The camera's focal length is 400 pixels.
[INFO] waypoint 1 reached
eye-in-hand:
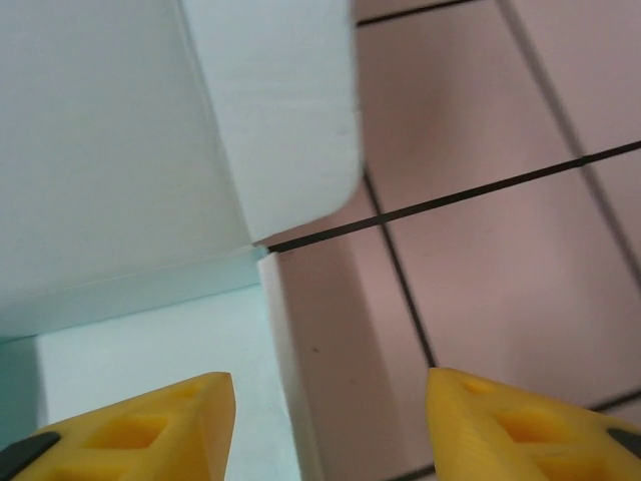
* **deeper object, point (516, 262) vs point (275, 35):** Point (516, 262)
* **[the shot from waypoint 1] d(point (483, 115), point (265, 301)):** 13 cm
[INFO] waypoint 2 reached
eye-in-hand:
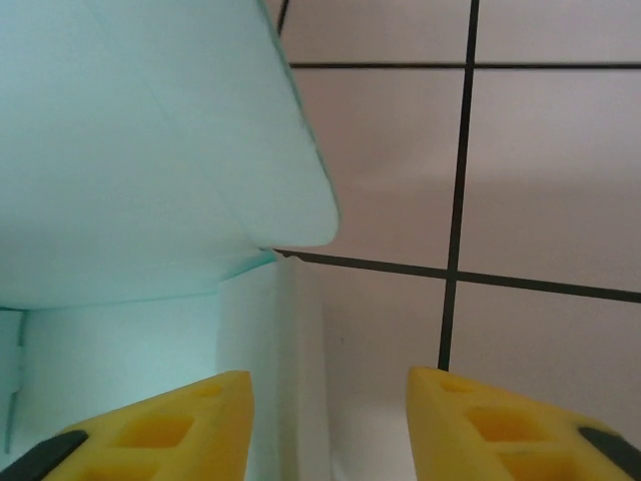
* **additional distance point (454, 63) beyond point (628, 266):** 4 cm
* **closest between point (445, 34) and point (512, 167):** Point (512, 167)
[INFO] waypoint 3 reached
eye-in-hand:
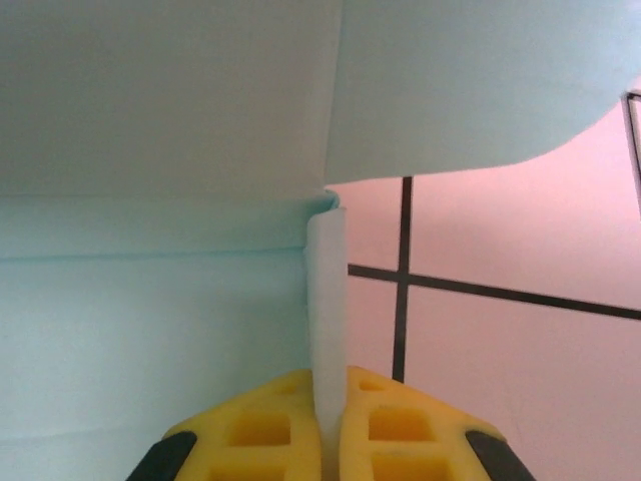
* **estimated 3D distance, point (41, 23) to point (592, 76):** 21 cm
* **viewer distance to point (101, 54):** 13 cm
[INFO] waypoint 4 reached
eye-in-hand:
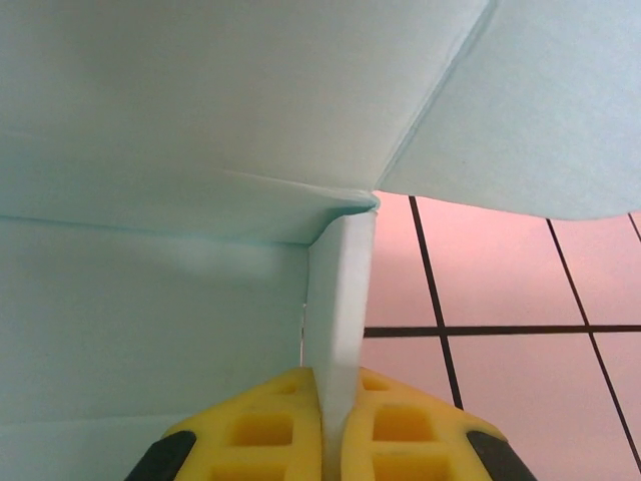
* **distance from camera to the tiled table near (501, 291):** 18 cm
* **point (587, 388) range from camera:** 18 cm
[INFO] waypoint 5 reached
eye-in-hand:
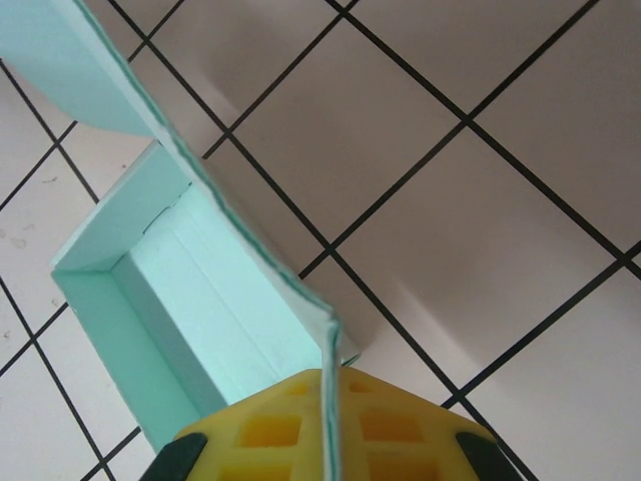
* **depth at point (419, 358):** 20 cm
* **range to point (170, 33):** 27 cm
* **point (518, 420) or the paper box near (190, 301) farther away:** The paper box near (190, 301)
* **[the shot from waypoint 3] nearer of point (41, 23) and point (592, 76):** Point (41, 23)
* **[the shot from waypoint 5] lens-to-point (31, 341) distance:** 28 cm
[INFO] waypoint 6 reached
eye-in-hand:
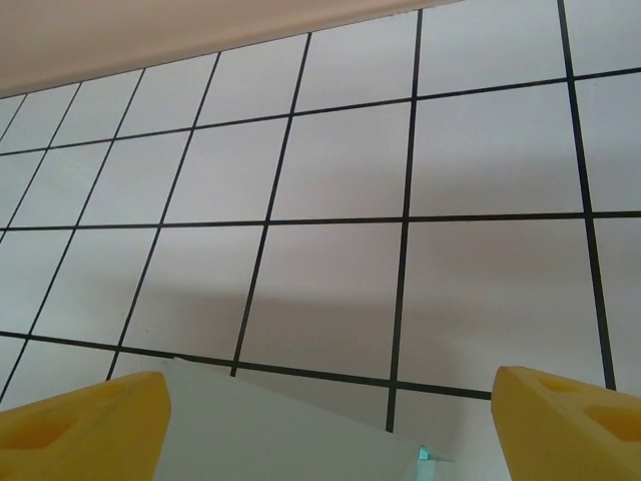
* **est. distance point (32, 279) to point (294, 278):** 26 cm
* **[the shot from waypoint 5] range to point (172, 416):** 22 cm
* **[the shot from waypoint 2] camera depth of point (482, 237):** 16 cm
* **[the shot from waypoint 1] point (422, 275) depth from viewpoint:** 17 cm
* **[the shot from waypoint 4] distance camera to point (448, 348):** 15 cm
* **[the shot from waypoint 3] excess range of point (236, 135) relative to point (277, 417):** 6 cm
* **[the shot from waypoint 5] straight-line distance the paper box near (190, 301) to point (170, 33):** 18 cm
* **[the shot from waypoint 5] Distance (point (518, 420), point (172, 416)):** 18 cm
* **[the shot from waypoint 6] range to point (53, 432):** 7 cm
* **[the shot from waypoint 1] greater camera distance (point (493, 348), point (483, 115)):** Point (483, 115)
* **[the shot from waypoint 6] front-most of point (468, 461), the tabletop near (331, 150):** Point (468, 461)
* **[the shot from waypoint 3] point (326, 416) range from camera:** 7 cm
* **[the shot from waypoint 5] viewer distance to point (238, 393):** 23 cm
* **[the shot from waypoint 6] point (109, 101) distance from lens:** 43 cm
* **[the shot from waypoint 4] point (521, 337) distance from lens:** 17 cm
